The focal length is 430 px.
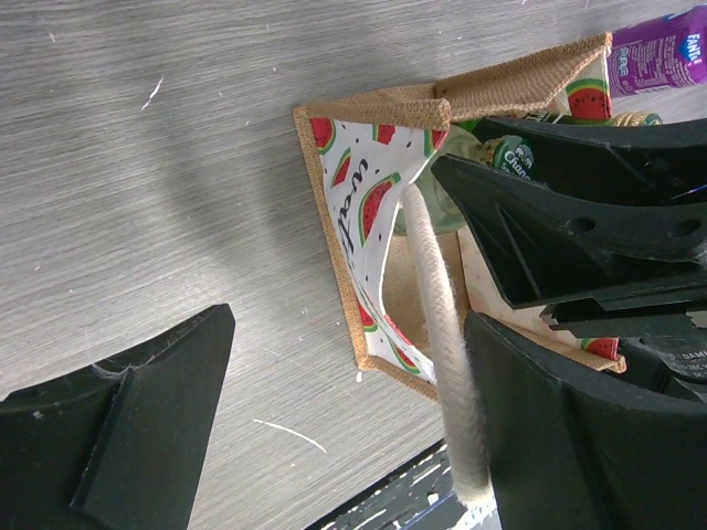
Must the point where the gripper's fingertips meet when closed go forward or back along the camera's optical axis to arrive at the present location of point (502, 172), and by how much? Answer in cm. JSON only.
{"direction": "forward", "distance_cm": 3.5}

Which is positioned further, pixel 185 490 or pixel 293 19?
pixel 293 19

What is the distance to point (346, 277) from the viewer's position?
0.353 meters

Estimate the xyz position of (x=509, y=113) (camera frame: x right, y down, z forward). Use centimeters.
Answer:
(8.1, -8.0, 22.2)

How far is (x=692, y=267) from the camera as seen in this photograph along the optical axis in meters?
0.122

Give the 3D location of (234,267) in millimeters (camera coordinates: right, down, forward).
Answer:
(-86, 0, 313)

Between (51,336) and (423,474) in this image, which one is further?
(423,474)

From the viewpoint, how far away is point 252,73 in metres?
0.295

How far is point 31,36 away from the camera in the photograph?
23.6 centimetres

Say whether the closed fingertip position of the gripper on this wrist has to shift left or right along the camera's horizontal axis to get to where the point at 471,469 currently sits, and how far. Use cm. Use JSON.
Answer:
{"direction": "right", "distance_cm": 3.5}

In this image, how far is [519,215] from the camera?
18.3 centimetres

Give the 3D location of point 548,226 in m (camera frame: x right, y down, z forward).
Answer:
(0.078, -0.016, 0.172)

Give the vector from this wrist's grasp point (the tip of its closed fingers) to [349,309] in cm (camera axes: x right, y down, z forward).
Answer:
(-0.1, 1.8, 21.0)

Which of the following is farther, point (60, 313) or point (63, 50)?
point (60, 313)

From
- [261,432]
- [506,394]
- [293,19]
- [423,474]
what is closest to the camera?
[506,394]

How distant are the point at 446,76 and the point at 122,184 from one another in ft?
0.892

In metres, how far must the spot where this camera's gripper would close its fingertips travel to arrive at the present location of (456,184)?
0.090

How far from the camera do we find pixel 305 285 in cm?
34.2

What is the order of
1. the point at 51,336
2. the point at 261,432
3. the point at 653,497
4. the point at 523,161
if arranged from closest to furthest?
1. the point at 653,497
2. the point at 523,161
3. the point at 51,336
4. the point at 261,432

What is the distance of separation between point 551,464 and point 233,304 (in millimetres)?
266

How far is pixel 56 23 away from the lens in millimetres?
240

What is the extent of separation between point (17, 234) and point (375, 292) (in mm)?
211

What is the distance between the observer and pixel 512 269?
0.675 feet

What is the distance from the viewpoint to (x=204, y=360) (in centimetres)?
12.3

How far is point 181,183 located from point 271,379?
162 mm

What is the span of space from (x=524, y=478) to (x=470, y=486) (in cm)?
2.5

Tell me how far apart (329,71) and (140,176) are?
0.506 feet
